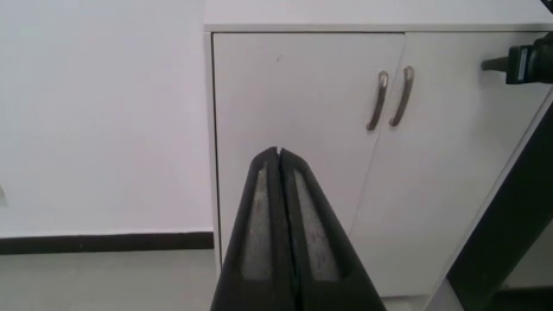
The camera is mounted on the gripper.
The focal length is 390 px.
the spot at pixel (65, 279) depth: 973 mm
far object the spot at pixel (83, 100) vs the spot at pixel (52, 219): the spot at pixel (52, 219)
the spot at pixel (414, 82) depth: 540 mm
